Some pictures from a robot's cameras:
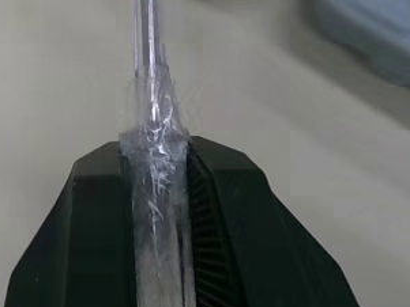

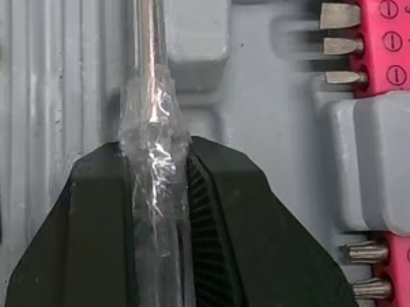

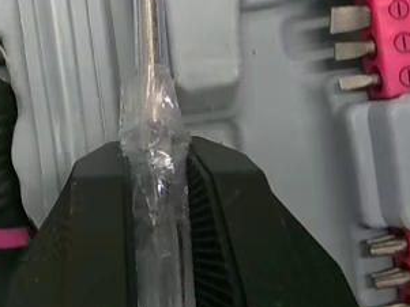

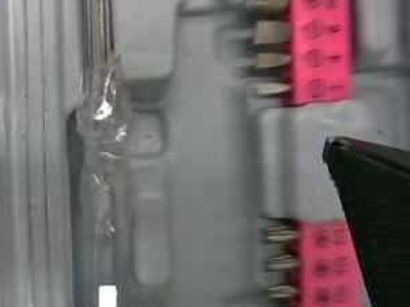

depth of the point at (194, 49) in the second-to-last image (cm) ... 11.9
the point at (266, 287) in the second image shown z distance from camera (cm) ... 6.6
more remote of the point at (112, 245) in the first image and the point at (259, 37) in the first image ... point at (259, 37) in the first image
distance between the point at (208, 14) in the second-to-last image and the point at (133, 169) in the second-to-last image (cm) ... 4.4
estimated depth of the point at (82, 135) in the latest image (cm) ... 12.9
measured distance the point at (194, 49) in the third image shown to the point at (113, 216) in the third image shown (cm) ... 5.6
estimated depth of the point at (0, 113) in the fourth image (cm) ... 12.2
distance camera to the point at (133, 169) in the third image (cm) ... 9.5
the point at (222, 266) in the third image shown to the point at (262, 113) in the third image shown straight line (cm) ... 6.3
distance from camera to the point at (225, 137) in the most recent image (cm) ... 14.3
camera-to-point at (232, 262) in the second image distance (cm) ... 6.9
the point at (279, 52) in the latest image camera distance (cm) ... 14.4
